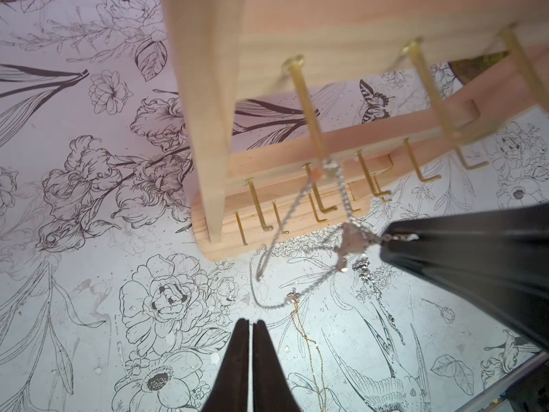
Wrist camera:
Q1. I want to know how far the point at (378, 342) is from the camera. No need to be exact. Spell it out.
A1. thirty-two centimetres

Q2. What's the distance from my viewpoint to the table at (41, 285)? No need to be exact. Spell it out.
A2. twenty-four centimetres

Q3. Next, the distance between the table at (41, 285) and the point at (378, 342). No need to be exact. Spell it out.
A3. forty-two centimetres

